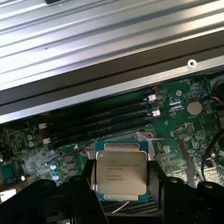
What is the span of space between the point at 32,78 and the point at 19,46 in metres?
0.053

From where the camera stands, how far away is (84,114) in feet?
0.833

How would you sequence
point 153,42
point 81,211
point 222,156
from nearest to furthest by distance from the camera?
1. point 81,211
2. point 222,156
3. point 153,42

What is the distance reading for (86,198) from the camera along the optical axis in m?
0.083

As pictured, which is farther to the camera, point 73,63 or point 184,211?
point 73,63

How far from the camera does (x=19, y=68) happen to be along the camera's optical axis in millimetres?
278

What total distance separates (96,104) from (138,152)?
5.02 inches

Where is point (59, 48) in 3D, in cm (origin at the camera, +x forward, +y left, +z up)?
(27.8, 7.9, 9.6)

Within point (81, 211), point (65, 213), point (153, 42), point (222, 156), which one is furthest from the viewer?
point (153, 42)

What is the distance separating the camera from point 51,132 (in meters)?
0.247

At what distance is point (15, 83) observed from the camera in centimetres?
27.7

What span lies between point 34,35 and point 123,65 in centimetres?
23.5

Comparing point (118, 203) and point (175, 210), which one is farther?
point (118, 203)

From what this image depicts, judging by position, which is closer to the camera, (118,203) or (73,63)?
(118,203)

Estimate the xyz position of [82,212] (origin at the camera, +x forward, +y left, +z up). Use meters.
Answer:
(0.073, 0.012, -0.040)

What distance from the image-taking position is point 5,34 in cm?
27.8

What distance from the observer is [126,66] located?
0.332 ft

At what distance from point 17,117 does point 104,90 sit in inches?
2.07

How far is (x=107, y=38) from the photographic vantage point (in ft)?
0.908

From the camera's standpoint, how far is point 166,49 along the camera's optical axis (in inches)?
3.94

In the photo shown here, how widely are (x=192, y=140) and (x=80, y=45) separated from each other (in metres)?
0.212

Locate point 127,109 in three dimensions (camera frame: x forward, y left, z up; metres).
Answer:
(0.251, -0.021, 0.003)

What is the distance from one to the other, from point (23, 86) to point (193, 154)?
231 mm
